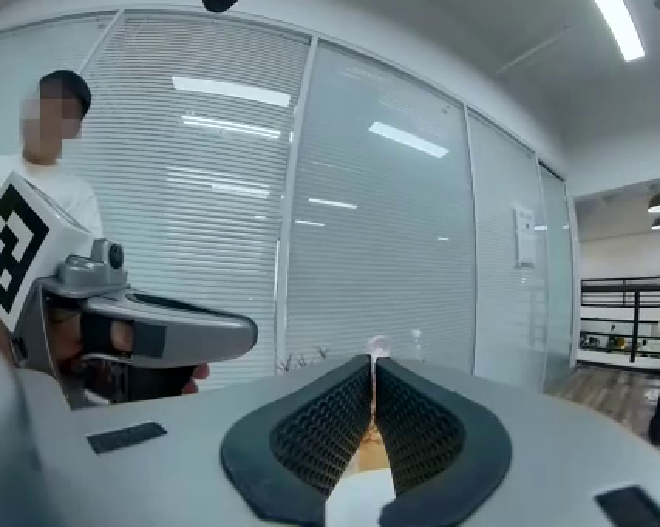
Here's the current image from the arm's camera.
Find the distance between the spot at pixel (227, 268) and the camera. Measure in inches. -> 32.5 in
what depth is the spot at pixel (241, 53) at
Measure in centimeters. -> 81.1 cm
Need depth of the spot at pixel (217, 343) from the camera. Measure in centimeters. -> 12.9 cm
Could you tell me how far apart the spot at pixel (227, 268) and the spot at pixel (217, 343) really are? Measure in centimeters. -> 75.9 cm
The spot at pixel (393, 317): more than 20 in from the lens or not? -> yep
